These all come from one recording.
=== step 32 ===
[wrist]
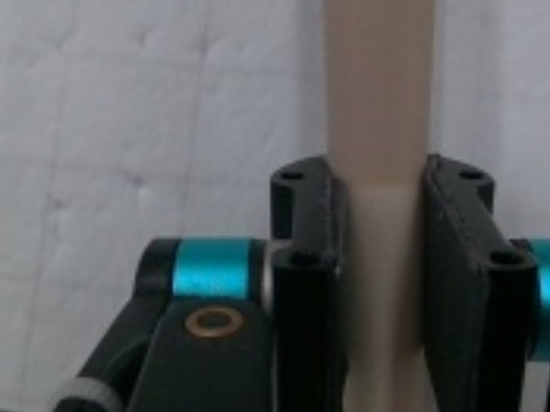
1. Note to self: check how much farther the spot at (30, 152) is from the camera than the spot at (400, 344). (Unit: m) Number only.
0.03
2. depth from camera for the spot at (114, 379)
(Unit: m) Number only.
0.06
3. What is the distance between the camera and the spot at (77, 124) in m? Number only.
0.12
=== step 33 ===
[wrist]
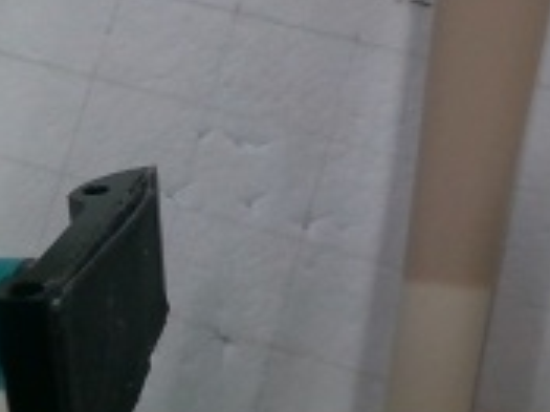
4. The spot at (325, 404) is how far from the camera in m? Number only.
0.12
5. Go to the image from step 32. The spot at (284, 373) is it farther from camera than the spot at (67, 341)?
No
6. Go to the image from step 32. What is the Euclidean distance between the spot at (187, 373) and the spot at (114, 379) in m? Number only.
0.01
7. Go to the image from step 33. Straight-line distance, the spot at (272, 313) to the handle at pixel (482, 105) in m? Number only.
0.05
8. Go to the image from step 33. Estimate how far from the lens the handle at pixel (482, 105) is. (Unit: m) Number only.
0.12
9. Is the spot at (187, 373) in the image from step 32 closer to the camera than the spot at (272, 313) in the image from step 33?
Yes
